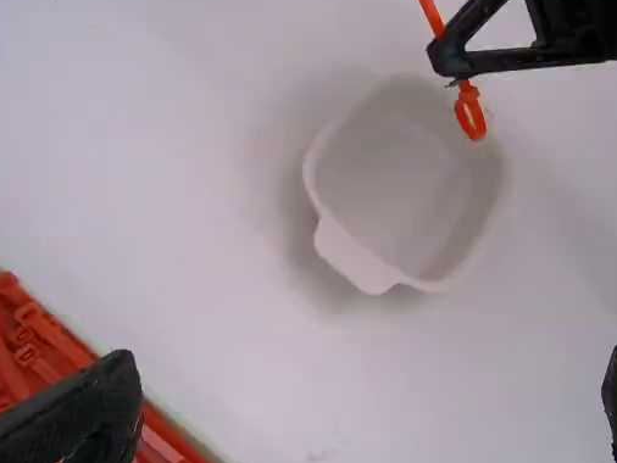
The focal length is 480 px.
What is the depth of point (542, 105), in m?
0.575
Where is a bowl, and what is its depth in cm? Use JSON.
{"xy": [396, 197], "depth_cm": 39.2}
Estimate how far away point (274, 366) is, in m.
0.284
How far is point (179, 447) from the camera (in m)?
0.234
